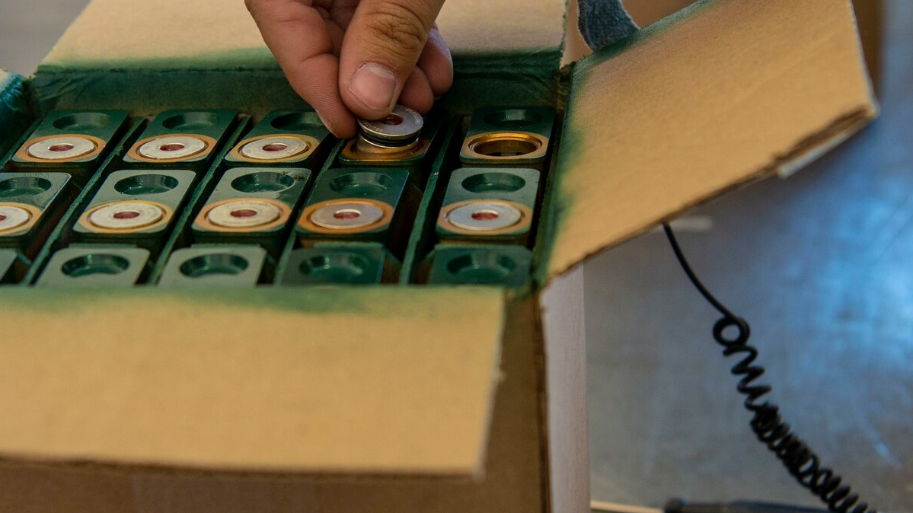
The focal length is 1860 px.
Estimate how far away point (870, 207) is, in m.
1.063
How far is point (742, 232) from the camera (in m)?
1.031
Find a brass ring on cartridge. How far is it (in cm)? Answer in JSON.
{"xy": [242, 215], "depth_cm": 61.6}
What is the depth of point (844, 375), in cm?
88.7
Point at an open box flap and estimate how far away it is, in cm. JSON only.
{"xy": [244, 62], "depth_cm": 71.2}
